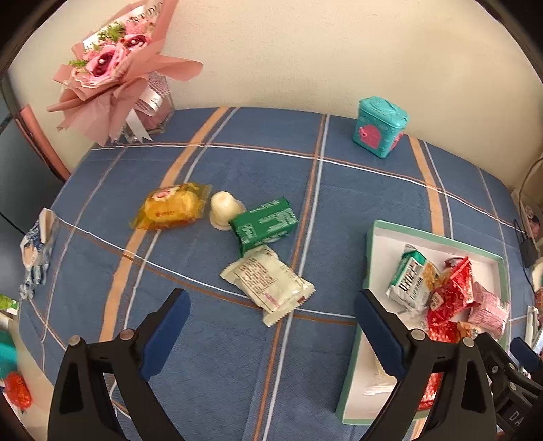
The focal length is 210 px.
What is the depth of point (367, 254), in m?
0.224
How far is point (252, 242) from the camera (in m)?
0.229
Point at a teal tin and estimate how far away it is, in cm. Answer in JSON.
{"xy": [382, 127], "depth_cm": 26.5}
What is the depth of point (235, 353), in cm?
19.3
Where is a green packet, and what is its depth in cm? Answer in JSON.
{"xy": [263, 222], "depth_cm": 23.6}
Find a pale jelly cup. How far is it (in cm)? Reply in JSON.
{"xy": [224, 207], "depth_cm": 24.2}
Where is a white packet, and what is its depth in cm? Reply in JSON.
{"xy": [267, 285], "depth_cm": 21.0}
